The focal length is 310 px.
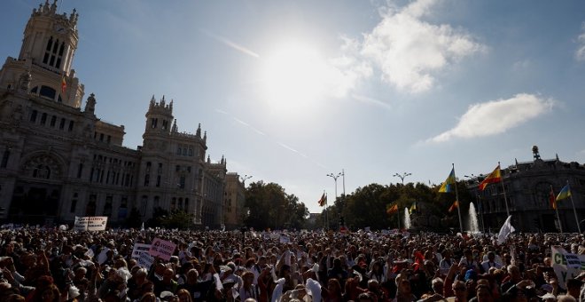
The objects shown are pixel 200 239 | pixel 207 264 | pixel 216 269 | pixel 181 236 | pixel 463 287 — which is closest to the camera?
pixel 463 287

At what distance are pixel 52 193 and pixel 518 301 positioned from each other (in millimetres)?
62445

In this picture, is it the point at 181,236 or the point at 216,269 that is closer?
the point at 216,269

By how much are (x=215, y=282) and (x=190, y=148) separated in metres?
66.4

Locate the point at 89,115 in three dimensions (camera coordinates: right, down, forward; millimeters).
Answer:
(-36539, -6316, 56062)

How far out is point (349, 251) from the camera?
526 inches

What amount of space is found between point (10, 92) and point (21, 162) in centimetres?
1050

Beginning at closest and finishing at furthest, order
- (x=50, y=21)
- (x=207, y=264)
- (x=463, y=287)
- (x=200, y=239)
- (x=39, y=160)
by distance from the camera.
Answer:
(x=463, y=287) → (x=207, y=264) → (x=200, y=239) → (x=39, y=160) → (x=50, y=21)

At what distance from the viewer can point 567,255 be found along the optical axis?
879 cm

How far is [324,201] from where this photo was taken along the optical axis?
51.4 m

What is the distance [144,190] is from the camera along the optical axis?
62438 millimetres

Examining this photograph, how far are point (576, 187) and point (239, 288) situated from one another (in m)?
82.9

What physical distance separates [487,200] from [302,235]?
210ft

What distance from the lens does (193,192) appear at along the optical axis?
6694cm

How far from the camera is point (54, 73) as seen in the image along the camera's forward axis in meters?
58.7

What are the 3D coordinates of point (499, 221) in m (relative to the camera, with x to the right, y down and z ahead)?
(48.08, 16.37, 72.19)

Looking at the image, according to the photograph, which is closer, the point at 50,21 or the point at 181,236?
the point at 181,236

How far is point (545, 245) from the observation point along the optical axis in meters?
18.7

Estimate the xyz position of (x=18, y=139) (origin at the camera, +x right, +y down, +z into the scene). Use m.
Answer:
(-40.31, -1.63, 45.66)

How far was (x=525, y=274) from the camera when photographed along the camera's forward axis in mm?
8383

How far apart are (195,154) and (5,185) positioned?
3219 cm

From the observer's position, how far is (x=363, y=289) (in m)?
6.93

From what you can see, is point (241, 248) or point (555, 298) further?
point (241, 248)
